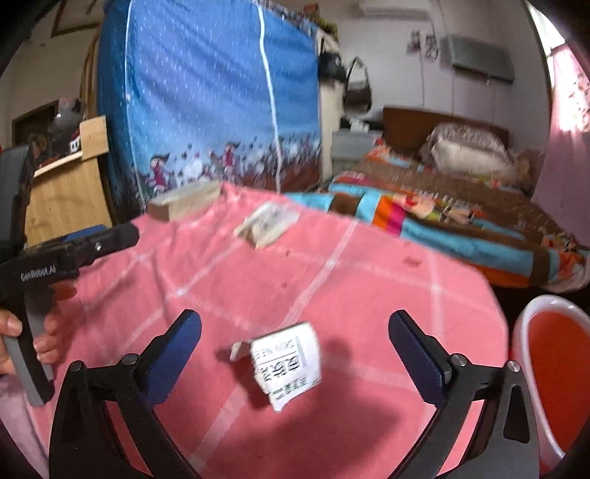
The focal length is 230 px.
farthest of the small white printed carton located at (285, 362) and the pink checked cloth located at (368, 279): pink checked cloth
depth of point (388, 164) (m): 1.474
estimated depth of point (364, 210) (m): 0.535
depth offset point (292, 160) relative to point (174, 184) (m): 0.616
